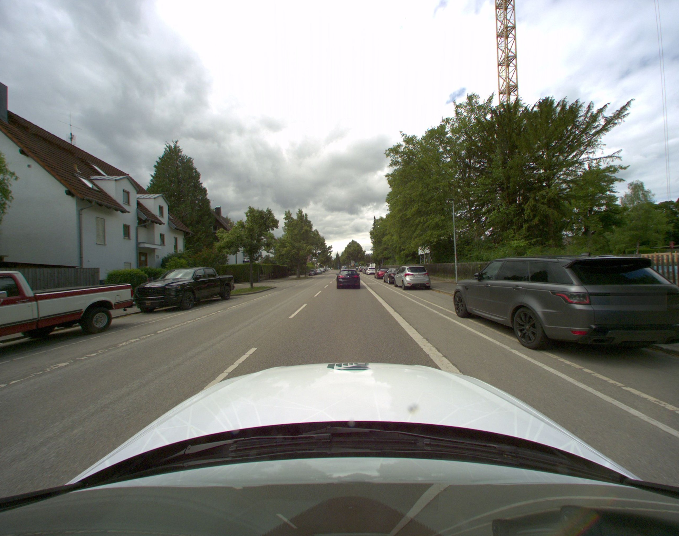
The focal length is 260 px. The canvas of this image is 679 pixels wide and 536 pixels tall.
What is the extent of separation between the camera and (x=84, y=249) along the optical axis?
49.2 ft

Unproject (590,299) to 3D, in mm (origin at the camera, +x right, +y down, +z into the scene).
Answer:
(3800, 466, 3793)

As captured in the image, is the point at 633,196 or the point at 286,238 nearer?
the point at 286,238

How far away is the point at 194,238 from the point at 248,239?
52.0 ft

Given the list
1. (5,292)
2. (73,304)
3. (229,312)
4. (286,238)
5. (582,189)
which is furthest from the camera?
(286,238)

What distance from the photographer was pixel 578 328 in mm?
3833

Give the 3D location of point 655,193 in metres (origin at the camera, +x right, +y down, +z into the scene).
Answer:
(69.73, -16.15, 54.74)

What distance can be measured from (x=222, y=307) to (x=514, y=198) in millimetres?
18642

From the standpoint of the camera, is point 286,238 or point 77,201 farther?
point 286,238

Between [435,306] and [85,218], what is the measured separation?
19616 millimetres

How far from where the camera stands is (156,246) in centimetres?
2111

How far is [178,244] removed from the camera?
2560 centimetres

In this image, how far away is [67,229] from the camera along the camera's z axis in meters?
14.5

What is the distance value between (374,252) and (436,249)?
118 ft

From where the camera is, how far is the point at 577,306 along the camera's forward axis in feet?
12.7

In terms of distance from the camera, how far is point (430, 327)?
6340 mm

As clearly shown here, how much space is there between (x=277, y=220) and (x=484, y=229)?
53.1 ft

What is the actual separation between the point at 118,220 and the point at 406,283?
64.9ft

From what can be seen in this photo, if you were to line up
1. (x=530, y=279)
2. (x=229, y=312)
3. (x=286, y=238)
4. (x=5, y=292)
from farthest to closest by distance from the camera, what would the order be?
1. (x=286, y=238)
2. (x=229, y=312)
3. (x=5, y=292)
4. (x=530, y=279)

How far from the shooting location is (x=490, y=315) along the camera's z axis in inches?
234

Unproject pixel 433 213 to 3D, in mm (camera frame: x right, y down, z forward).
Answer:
(9008, -5155, 24279)

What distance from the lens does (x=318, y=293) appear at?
50.5 ft

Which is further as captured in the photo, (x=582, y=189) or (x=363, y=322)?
(x=582, y=189)
